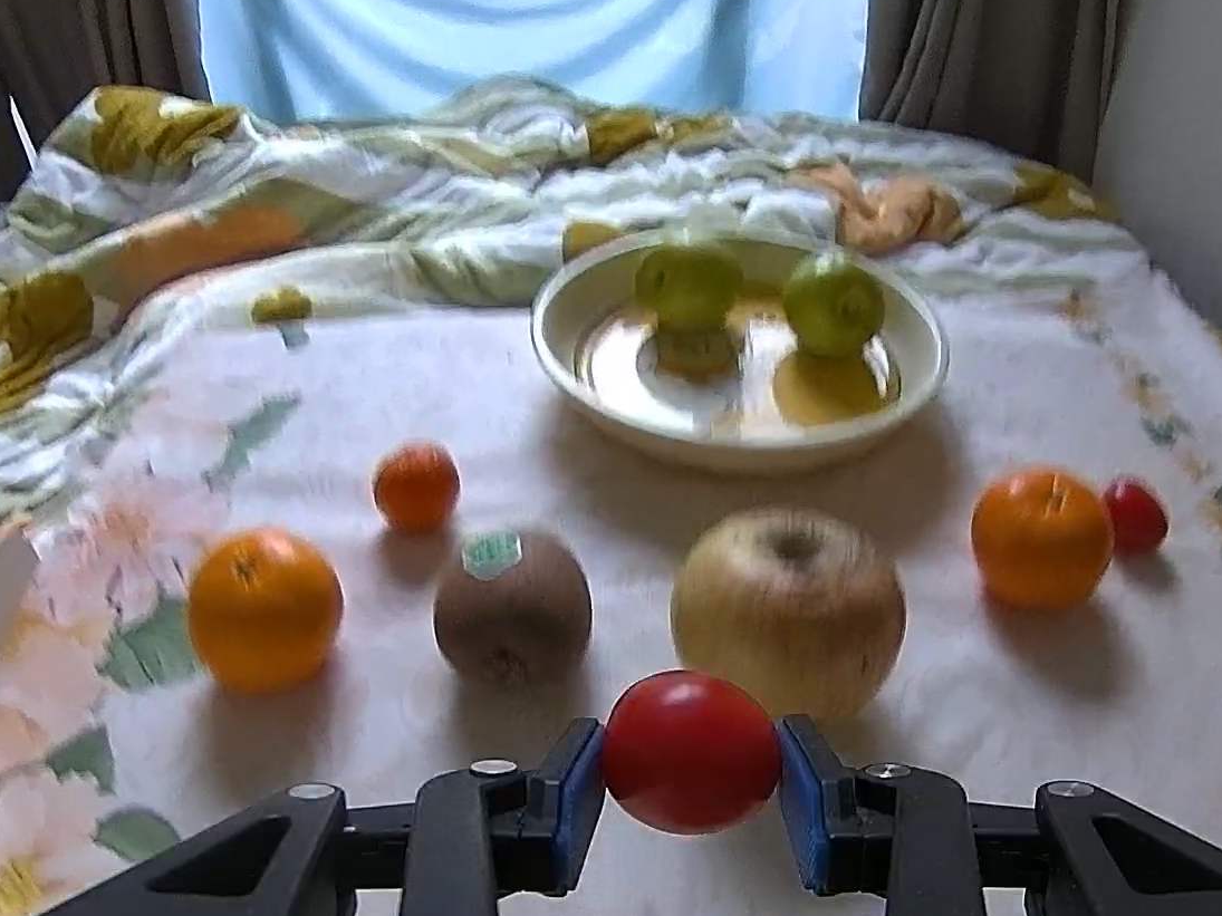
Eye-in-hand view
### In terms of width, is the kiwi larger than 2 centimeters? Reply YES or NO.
YES.

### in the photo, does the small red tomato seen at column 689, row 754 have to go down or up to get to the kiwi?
up

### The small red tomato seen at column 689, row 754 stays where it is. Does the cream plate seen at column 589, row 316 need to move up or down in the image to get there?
down

